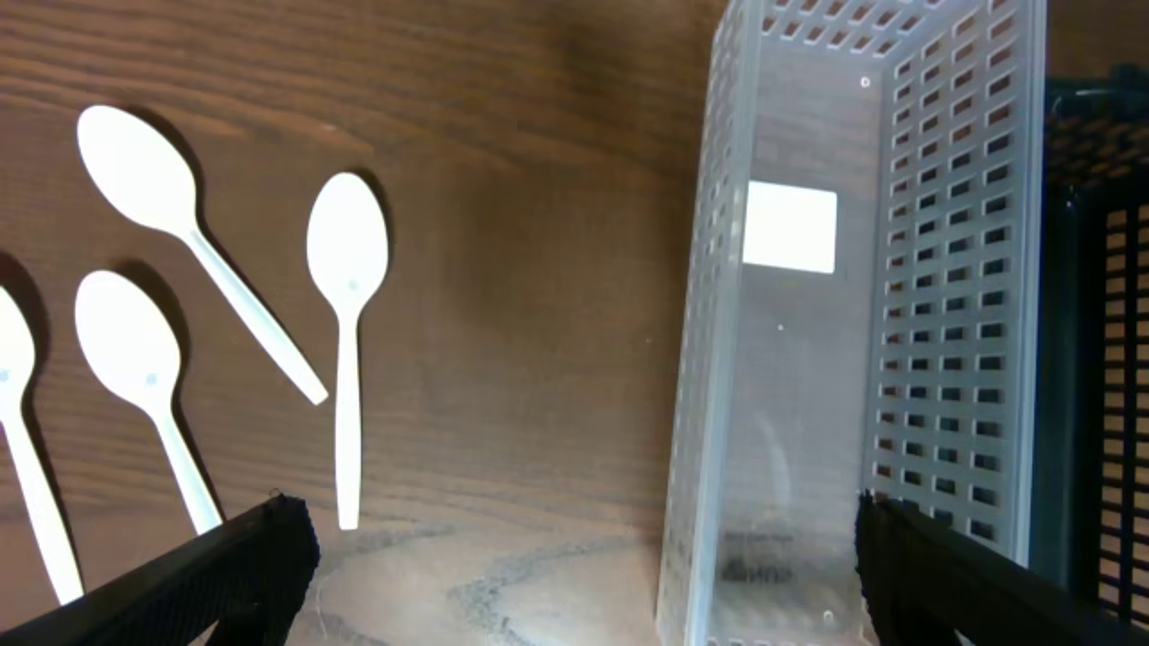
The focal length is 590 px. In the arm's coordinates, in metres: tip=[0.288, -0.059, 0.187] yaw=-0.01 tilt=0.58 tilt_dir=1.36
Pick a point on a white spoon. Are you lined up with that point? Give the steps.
White spoon: pixel (345, 230)
Where the gripper would land: (522, 434)
Error right in the image ~ -0.089 m
Error up in the image ~ 0.099 m
Image right, in the arm's axes = (cos(yaw), sin(yaw)) = (cos(-0.01), sin(-0.01)) = (1.000, -0.010)
Image up, in the arm's axes = (-sin(yaw), cos(yaw)) = (0.010, 1.000)
Move = error right * image right + error up * image up = -0.089 * (1.000, -0.010) + 0.099 * (0.010, 1.000) = (-0.088, 0.100) m
Target = tip + move = (0.288, -0.059) + (-0.088, 0.100) = (0.200, 0.041) m
Distance to move = sqrt((-0.088)**2 + 0.100**2) = 0.133 m
Lined up (within 0.02 m)? 0.133 >= 0.02, so no
